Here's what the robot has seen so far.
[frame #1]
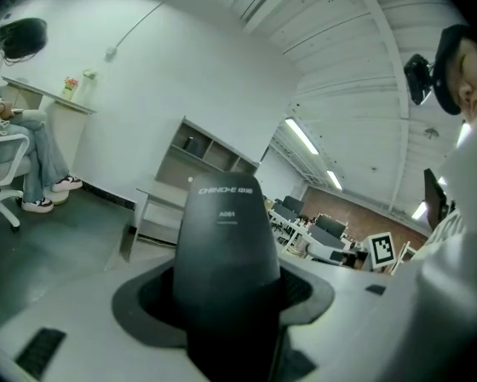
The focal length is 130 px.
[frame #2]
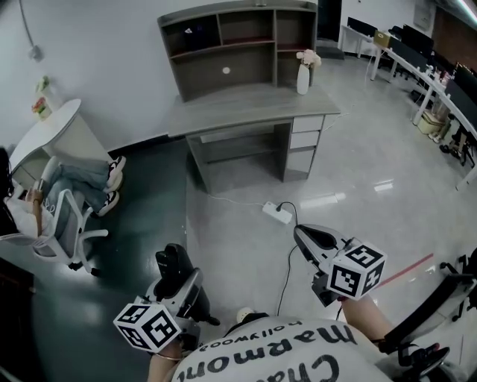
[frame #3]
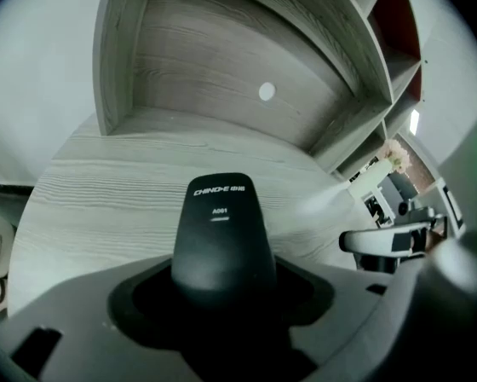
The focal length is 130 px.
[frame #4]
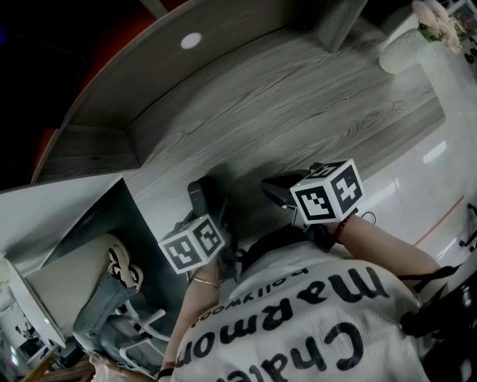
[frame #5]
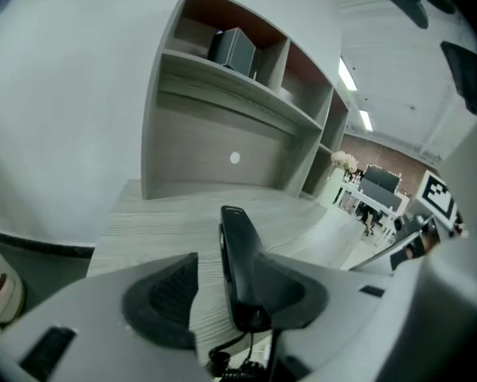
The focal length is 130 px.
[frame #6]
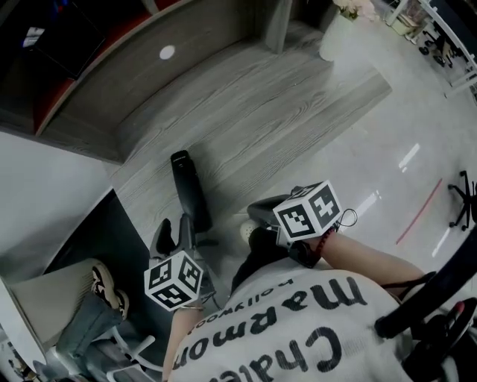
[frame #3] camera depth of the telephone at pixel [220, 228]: 9 centimetres
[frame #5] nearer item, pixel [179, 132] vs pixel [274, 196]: Pixel [179, 132]
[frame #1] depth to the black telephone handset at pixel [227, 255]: 7 centimetres
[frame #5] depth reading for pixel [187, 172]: 42 centimetres
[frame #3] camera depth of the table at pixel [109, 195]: 10 centimetres
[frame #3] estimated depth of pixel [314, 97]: 31 centimetres
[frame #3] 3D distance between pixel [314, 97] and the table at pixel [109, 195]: 50 centimetres
